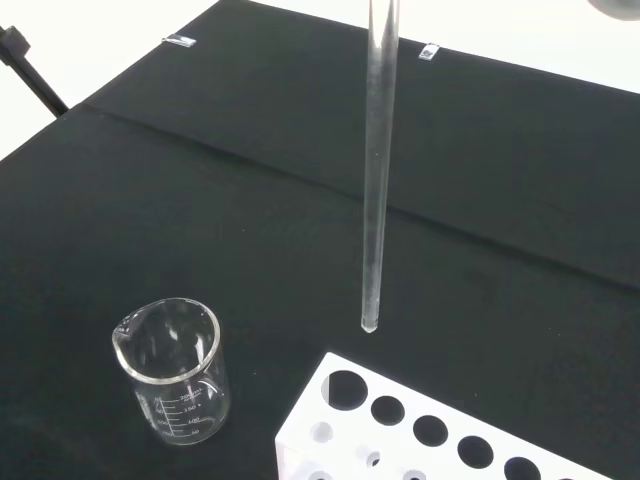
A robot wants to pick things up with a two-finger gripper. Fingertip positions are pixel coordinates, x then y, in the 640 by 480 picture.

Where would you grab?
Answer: [[109, 384], [236, 341]]

